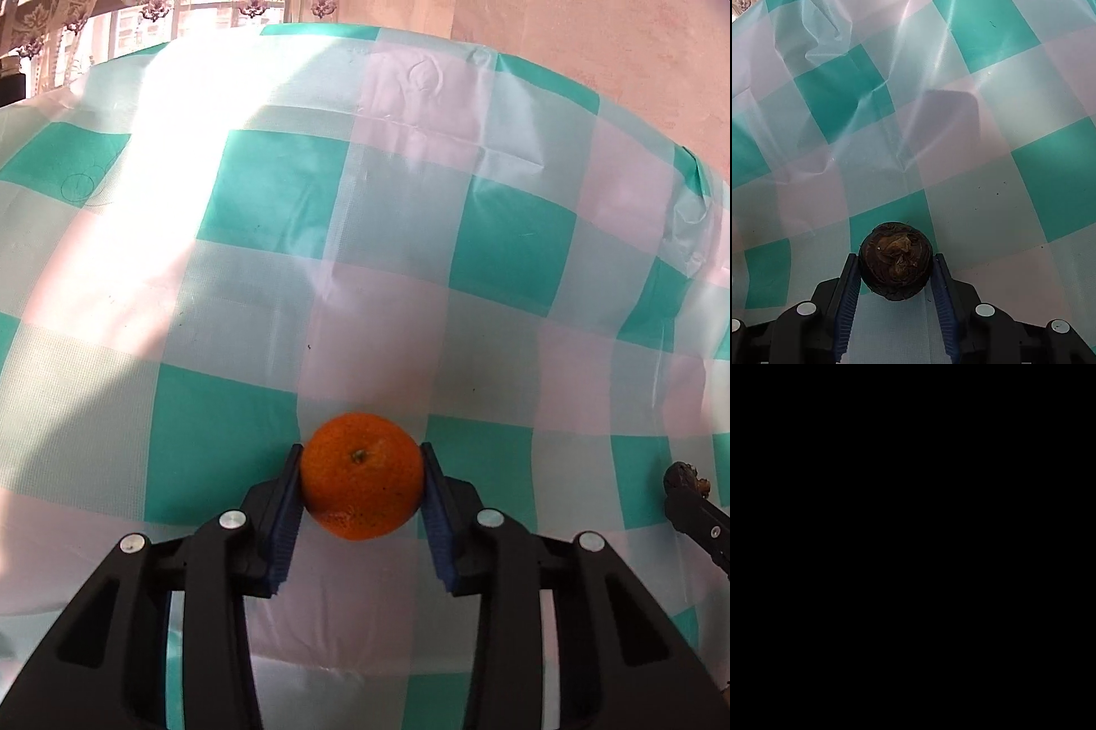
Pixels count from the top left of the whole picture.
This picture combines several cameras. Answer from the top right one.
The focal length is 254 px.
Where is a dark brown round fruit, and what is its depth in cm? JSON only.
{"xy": [895, 267], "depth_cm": 10.3}
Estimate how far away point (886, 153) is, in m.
0.169
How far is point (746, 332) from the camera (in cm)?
5.9
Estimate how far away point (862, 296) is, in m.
0.137
